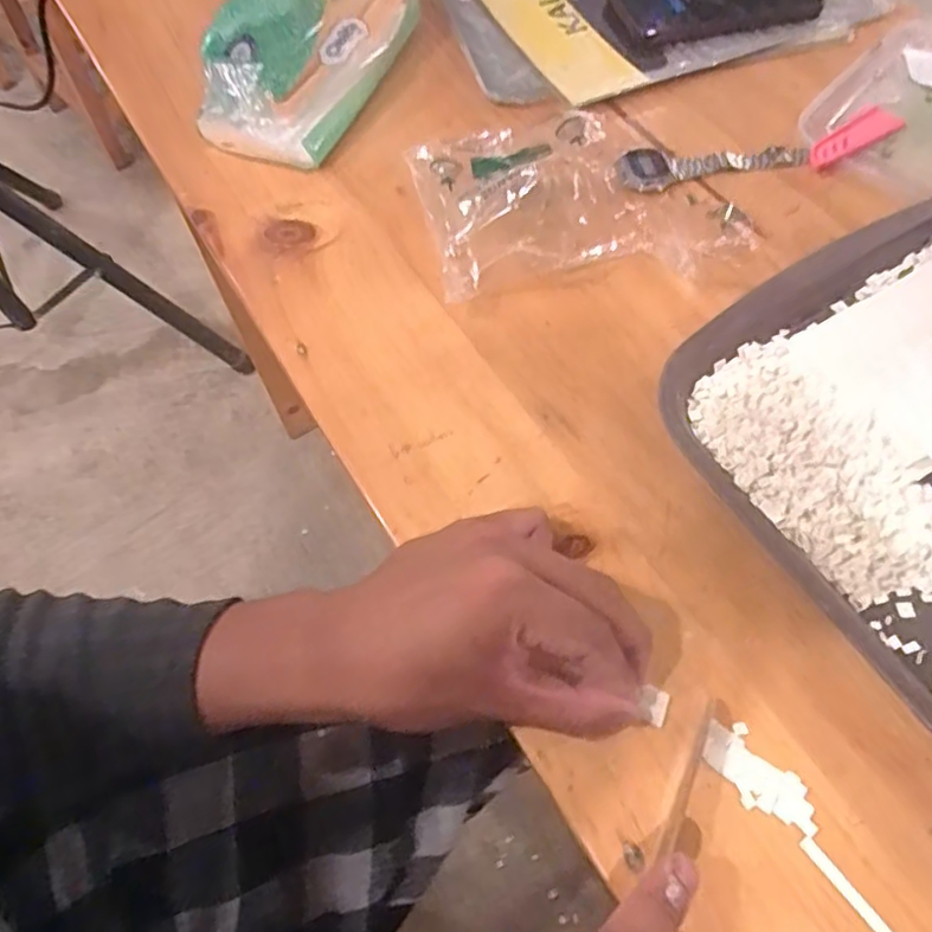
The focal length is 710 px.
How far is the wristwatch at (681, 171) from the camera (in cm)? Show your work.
Endpoints: (616, 166), (807, 164)
Actual size ≈ 13.0 cm
Size in the image = sqrt((807 - 616)^2 + (166 - 164)^2) = 191 px
Distance from the camera = focal length * actual size / size in the image = 710 * 13.0 / 191 = 48.3 cm
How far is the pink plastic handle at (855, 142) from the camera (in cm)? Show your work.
Endpoints: (809, 165), (900, 117)
Actual size ≈ 7.2 cm
Size in the image = sqrt((900 - 809)^2 + (165 - 117)^2) = 103 px
Distance from the camera = focal length * actual size / size in the image = 710 * 7.2 / 103 = 49.6 cm
